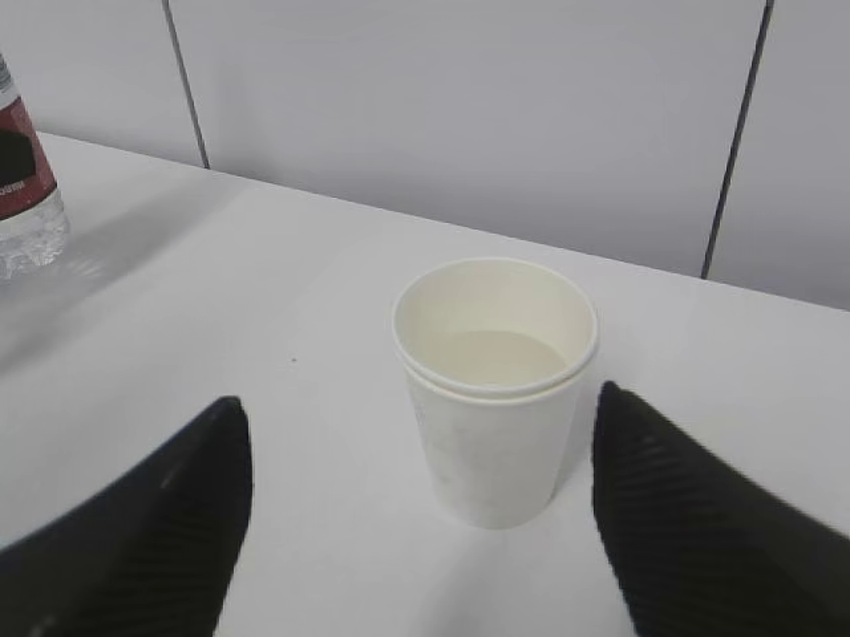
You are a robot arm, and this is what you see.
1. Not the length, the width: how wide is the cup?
Approximately 6.0 centimetres.
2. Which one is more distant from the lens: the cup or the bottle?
The bottle.
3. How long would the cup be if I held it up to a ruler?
Approximately 10.0 centimetres.
